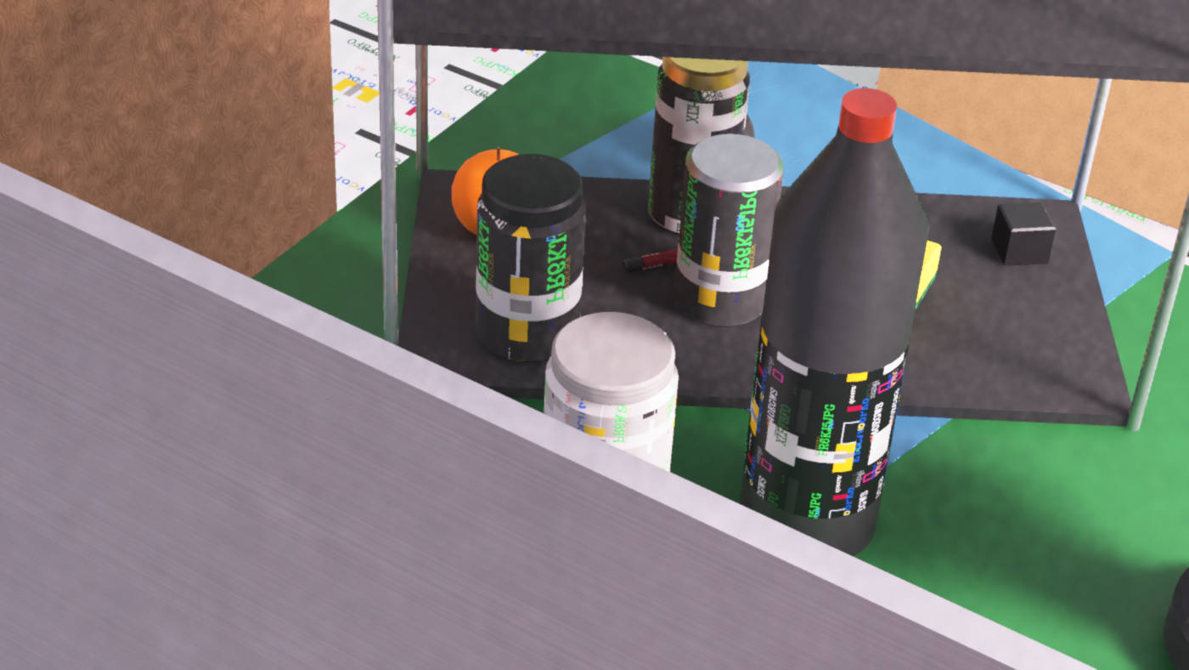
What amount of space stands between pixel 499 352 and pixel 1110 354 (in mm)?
424

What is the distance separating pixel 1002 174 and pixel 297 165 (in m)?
0.69

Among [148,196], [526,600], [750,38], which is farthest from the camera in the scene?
[148,196]

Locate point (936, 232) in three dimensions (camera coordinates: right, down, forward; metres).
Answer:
(0.254, -0.076, 1.585)

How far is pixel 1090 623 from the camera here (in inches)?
51.03

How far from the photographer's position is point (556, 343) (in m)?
1.26

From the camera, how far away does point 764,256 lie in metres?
1.46

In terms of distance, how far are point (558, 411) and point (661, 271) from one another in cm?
29.3

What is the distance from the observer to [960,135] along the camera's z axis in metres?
3.05

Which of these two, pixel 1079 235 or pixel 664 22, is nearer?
pixel 664 22

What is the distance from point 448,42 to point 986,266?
49.0 centimetres

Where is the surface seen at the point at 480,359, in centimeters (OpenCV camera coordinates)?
(-7.7, 1.6, 144.7)

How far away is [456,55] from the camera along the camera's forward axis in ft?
10.51

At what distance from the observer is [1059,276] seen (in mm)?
1549

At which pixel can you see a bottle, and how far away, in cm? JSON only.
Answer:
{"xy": [836, 332], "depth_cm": 120.8}

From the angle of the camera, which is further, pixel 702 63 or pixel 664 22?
pixel 702 63

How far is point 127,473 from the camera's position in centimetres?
122.4

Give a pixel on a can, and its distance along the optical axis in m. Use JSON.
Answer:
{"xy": [726, 229], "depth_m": 1.428}

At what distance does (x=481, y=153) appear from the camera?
153.6 cm
